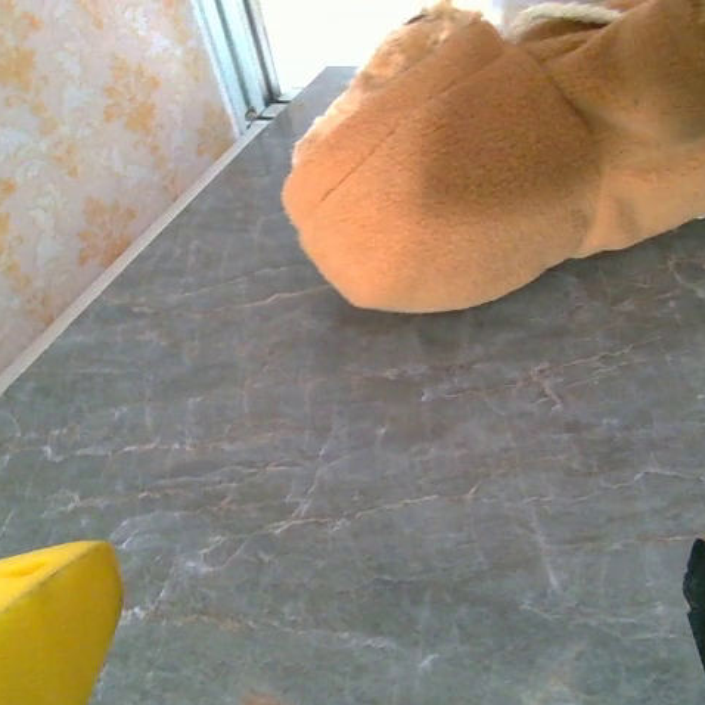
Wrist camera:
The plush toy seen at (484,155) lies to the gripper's right.
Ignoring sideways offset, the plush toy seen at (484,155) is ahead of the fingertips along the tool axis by 13 centimetres.
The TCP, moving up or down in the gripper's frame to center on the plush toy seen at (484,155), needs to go 5 centimetres up.
